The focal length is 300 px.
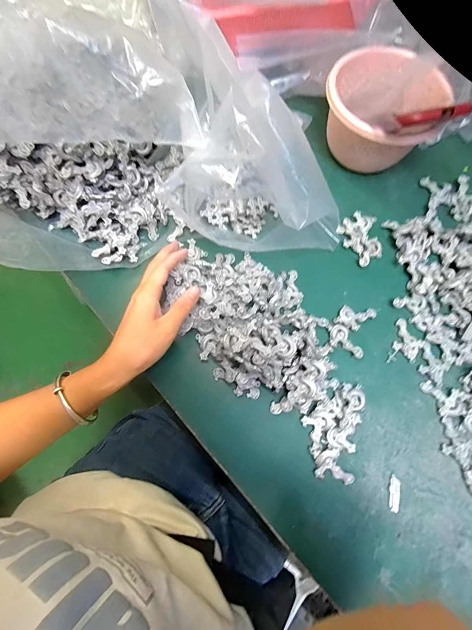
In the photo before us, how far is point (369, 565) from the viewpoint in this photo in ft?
0.949

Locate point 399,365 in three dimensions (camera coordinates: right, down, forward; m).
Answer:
(0.188, 0.058, 0.352)

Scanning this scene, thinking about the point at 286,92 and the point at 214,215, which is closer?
the point at 214,215

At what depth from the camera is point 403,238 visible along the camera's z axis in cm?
38.7

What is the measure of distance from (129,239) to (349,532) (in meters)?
0.394

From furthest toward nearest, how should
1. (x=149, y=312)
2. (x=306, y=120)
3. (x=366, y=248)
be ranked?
(x=306, y=120)
(x=366, y=248)
(x=149, y=312)

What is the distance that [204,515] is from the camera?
0.387m

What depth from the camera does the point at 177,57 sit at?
410 mm

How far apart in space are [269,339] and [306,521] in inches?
7.16

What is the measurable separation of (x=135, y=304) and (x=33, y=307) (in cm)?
105.9

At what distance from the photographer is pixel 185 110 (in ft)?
0.999

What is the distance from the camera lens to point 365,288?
384 millimetres

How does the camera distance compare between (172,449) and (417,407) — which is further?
(172,449)

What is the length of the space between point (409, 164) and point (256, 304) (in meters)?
0.321

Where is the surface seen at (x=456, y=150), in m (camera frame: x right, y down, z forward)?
(0.334, -0.249, 0.461)

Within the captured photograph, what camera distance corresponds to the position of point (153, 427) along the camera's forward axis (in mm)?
426

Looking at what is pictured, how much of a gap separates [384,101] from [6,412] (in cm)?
57.5

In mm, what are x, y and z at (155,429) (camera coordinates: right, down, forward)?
(-112, 158, 422)

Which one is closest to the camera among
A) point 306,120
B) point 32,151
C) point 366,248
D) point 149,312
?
point 149,312

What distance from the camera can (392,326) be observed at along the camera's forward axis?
0.365 meters

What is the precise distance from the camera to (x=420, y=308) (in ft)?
1.215

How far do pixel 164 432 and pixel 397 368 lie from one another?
0.309 m

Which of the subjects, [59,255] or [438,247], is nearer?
[59,255]
